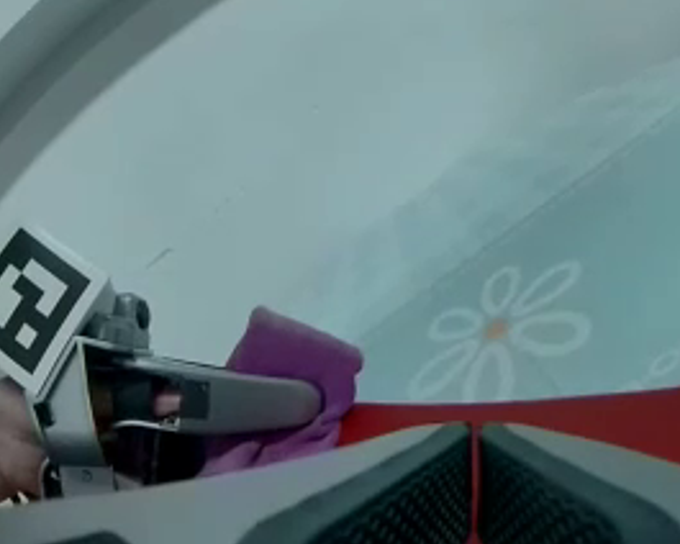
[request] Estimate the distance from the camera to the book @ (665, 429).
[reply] 88 millimeters
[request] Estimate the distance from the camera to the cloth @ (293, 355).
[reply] 228 millimeters
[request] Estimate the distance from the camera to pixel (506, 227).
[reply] 389 millimeters
